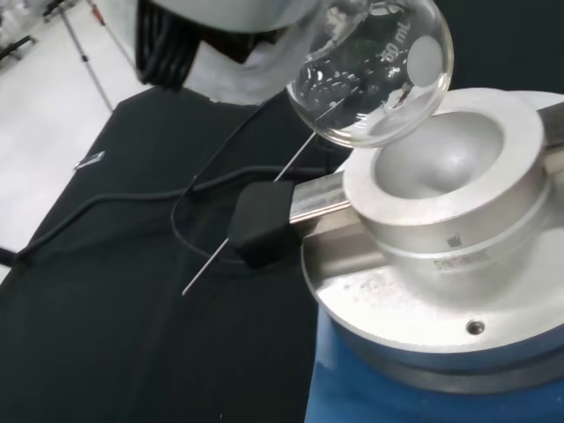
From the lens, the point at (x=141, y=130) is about 70.9 cm away.
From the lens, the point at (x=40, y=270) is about 56.7 cm away.
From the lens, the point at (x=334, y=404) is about 22.5 cm away.
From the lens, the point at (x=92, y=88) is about 372.9 cm away.
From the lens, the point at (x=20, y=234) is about 265.6 cm away.
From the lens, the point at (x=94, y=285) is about 49.7 cm away.
